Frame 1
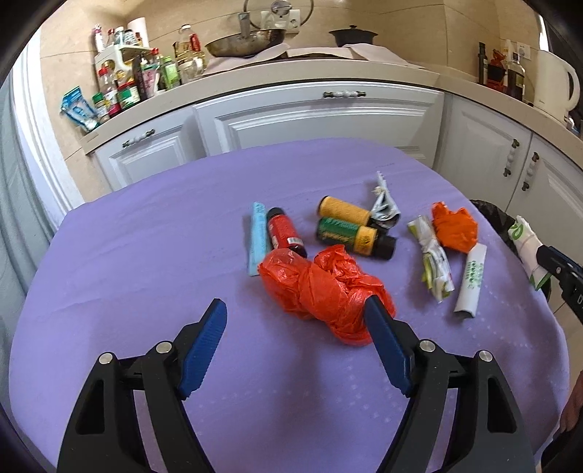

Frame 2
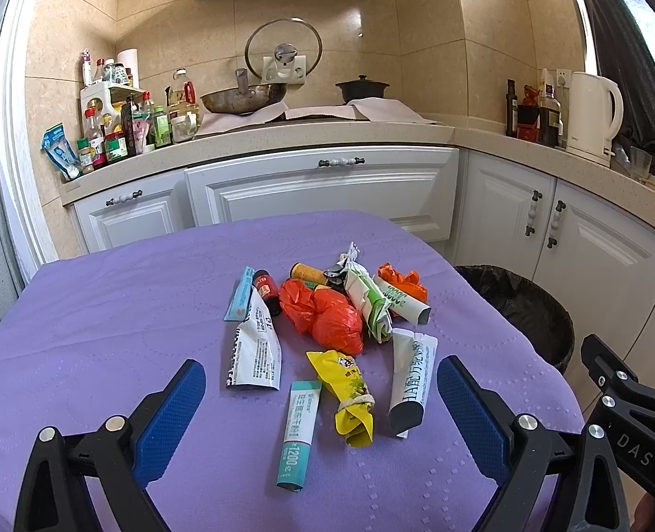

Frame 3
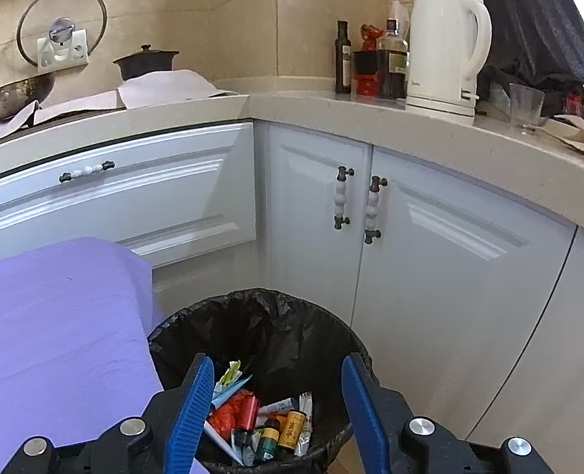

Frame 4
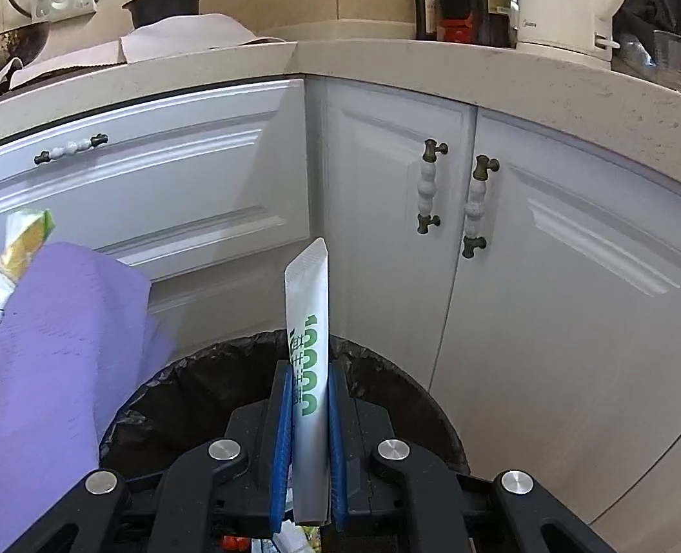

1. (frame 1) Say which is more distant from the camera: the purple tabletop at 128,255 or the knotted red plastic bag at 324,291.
Looks like the purple tabletop.
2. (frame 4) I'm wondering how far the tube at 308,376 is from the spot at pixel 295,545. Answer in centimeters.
27.4 centimeters
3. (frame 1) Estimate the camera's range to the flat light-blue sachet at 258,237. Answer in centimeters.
The depth is 20.2 centimeters.
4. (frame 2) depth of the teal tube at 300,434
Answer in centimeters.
I'd estimate 15.7 centimeters.
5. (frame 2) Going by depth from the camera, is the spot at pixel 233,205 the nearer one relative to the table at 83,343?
No.
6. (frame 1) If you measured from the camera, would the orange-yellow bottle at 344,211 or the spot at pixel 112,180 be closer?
Looks like the orange-yellow bottle at 344,211.
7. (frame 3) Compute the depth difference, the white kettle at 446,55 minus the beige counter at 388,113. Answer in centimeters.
The white kettle at 446,55 is farther by 9.4 centimeters.
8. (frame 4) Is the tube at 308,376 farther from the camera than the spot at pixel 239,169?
No.
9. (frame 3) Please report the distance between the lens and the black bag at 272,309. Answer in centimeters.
Approximately 45.9 centimeters.
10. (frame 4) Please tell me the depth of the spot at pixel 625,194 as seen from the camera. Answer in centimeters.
It's roughly 25.7 centimeters from the lens.
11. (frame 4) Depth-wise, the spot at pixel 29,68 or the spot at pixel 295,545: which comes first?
Pretty sure it's the spot at pixel 295,545.
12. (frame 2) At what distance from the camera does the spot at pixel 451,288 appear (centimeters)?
Looks like 30.3 centimeters.
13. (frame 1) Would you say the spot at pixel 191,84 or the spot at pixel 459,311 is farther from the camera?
Farther: the spot at pixel 191,84
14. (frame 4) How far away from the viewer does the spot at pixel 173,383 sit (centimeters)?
Its depth is about 31.6 centimeters.
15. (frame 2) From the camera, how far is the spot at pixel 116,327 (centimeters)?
Looks like 26.3 centimeters.
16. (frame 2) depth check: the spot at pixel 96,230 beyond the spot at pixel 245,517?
Yes.
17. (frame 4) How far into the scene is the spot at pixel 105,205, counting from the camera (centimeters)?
About 53.6 centimeters.
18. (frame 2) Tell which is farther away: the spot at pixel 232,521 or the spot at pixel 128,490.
The spot at pixel 232,521 sits farther back.
